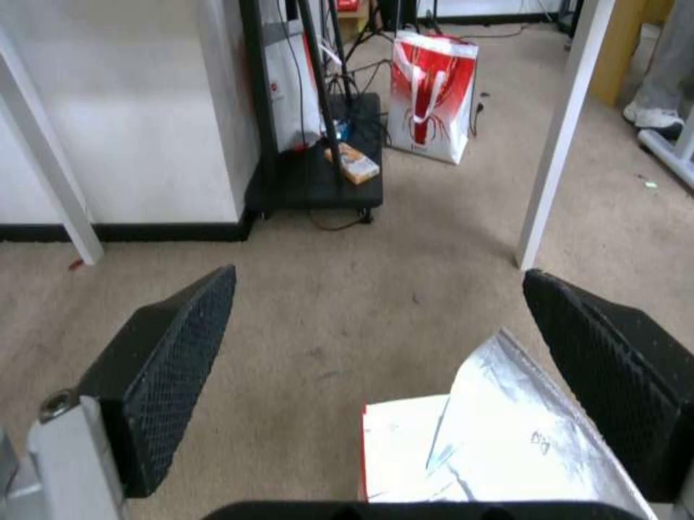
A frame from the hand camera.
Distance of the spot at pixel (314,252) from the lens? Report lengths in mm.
It's 977 mm away.
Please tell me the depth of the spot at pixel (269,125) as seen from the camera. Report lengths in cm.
Looks like 97.3 cm.
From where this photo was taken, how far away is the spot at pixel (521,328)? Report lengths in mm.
I'd say 779 mm.
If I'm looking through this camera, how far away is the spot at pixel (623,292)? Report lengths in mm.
I'd estimate 823 mm.
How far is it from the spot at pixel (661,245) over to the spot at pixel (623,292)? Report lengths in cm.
Around 23.3 cm.
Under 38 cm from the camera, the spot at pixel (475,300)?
no
